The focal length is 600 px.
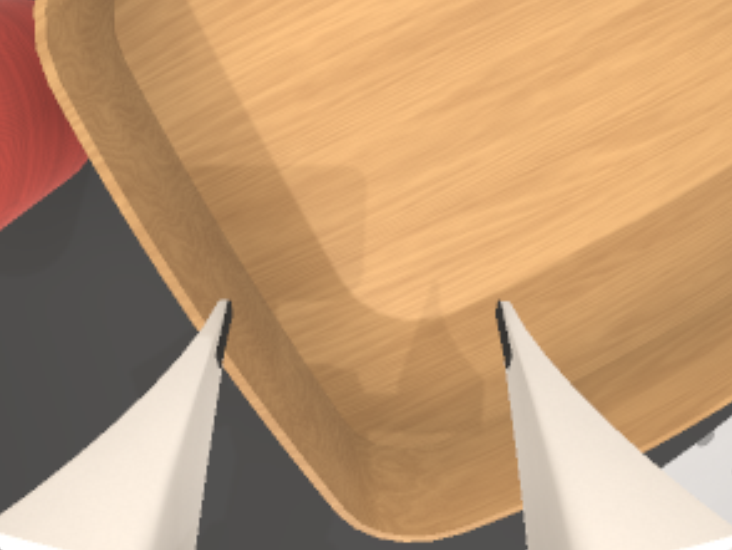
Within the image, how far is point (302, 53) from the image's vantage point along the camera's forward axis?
0.526 feet

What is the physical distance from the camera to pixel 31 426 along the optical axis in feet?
0.739

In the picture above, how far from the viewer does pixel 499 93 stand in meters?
0.168

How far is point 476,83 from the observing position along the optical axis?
16.6 cm

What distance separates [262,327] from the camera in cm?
18.3

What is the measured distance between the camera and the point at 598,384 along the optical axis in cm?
20.9

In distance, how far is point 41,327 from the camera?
20.2cm

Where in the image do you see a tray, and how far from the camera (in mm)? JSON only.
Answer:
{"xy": [501, 83], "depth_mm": 166}

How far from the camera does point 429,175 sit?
178mm
